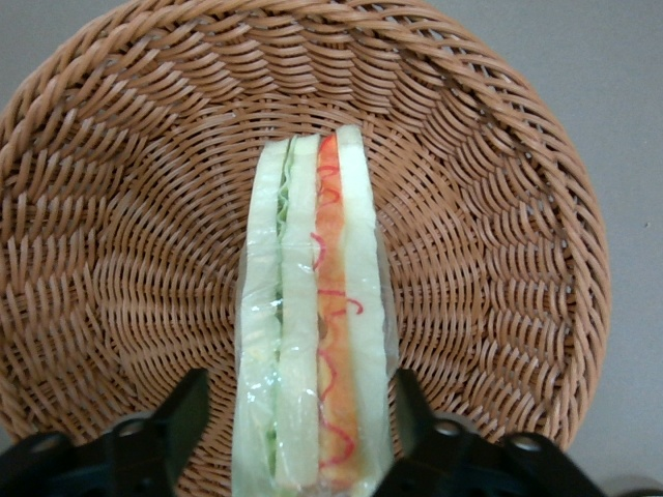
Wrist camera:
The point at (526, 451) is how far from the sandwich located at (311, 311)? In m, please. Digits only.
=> 0.073
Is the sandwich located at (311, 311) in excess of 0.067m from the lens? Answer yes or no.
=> Yes.
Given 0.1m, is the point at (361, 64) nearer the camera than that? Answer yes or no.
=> No.
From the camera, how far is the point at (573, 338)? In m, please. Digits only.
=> 0.177
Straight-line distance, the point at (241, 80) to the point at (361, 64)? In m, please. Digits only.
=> 0.058
